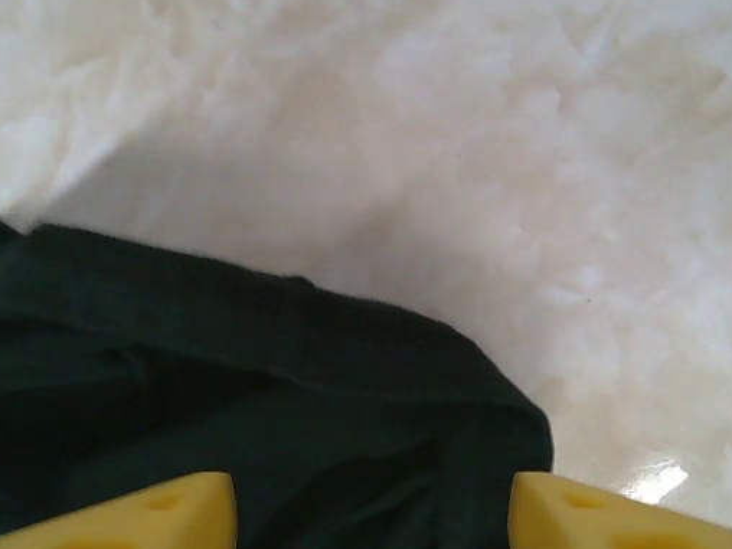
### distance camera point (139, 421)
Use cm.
about 18.5 cm

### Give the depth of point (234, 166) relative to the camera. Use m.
about 0.193 m

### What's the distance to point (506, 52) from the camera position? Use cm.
about 18.2 cm

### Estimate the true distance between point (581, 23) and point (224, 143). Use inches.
about 4.8 in

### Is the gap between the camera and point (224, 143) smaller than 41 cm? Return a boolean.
true

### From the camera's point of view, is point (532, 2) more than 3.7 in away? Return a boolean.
true

